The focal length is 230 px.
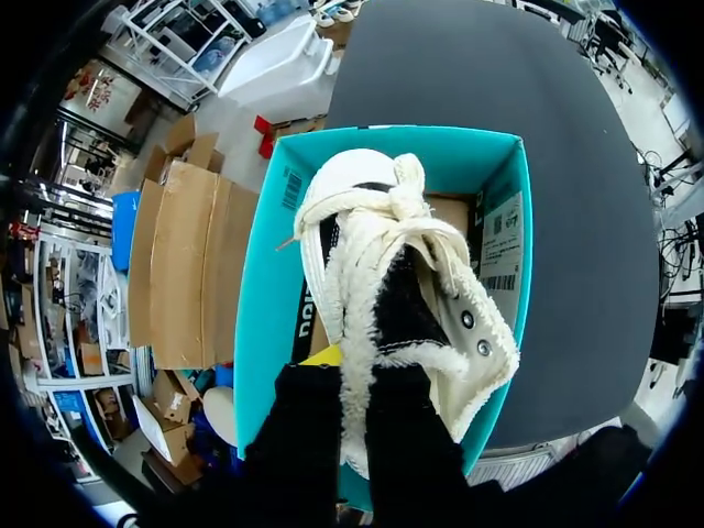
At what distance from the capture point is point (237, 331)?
0.181 m

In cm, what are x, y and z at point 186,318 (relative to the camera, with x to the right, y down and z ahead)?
(-37.4, 13.4, 40.9)

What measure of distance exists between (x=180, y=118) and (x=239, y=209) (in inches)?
124.87

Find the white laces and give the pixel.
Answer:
(403,198)

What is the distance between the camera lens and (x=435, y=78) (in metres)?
0.311

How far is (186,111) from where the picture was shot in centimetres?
203.0

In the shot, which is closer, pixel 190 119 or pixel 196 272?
pixel 196 272

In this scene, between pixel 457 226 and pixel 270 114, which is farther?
pixel 270 114

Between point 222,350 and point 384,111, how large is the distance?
636 mm

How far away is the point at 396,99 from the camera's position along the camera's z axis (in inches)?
12.86

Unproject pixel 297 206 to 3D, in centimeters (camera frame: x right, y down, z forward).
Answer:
(-5.9, -5.5, 23.5)

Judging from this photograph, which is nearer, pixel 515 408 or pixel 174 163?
pixel 515 408

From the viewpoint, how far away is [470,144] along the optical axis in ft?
0.523

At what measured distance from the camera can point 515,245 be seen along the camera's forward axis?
145 mm

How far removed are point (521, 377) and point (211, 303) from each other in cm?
61.9

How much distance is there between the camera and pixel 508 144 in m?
0.141

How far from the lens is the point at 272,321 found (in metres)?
0.220

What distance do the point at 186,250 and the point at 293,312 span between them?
1.157 ft
